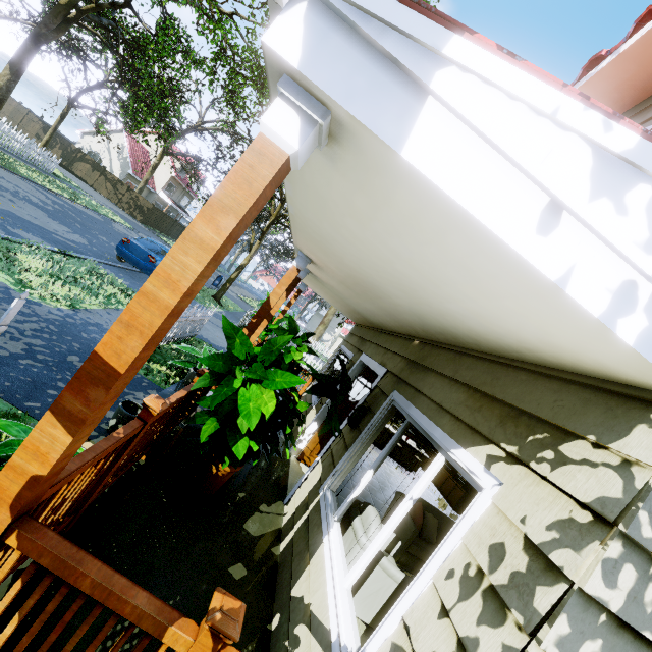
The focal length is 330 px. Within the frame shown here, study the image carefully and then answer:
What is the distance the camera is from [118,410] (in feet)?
11.8

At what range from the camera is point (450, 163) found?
1.09 meters

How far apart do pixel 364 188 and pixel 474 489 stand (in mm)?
1844

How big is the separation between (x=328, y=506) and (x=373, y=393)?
57.3 inches

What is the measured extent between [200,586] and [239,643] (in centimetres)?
48

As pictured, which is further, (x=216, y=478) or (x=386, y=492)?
(x=386, y=492)

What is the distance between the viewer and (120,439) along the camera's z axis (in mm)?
1913

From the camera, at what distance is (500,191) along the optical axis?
1102 millimetres

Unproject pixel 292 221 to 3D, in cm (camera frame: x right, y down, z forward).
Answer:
(-31, -97, 303)

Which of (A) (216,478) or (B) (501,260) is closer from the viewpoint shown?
(B) (501,260)

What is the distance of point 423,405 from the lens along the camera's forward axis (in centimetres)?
289

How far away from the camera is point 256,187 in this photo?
45.2 inches

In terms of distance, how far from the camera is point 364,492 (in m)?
6.61

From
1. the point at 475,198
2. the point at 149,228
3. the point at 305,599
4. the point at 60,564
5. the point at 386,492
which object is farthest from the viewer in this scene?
the point at 149,228

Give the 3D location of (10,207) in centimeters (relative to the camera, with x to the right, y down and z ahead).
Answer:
(-935, -352, 967)

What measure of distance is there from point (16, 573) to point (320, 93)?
291 centimetres

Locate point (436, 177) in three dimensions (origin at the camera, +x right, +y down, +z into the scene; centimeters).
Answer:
(37, -49, 109)

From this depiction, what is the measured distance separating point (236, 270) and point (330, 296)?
559 inches

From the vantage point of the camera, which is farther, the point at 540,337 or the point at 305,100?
the point at 540,337

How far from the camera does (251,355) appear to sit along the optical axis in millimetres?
3115

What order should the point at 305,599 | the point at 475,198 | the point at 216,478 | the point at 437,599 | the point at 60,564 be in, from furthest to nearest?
the point at 216,478
the point at 305,599
the point at 437,599
the point at 60,564
the point at 475,198

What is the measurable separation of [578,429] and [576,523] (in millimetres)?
416

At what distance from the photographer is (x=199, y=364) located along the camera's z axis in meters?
6.57
